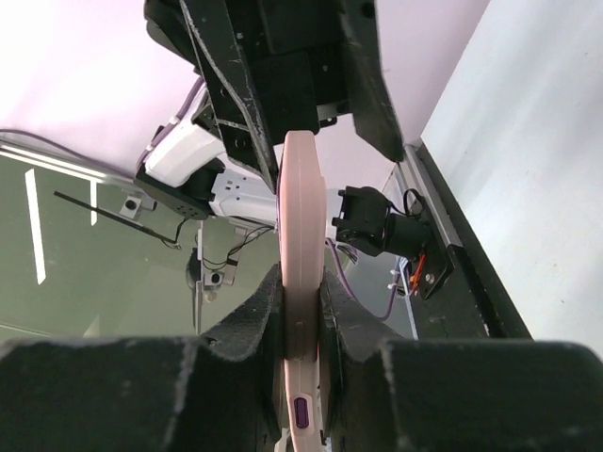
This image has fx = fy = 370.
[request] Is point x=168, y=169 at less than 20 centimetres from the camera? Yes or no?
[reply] No
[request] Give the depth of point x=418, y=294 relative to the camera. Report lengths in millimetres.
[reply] 552 millimetres
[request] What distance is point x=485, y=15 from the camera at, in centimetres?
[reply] 61 centimetres
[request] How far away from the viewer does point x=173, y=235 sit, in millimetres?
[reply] 1036 millimetres
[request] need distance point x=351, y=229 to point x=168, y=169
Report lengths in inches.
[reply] 10 inches
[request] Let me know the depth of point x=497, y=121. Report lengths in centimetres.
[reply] 49 centimetres
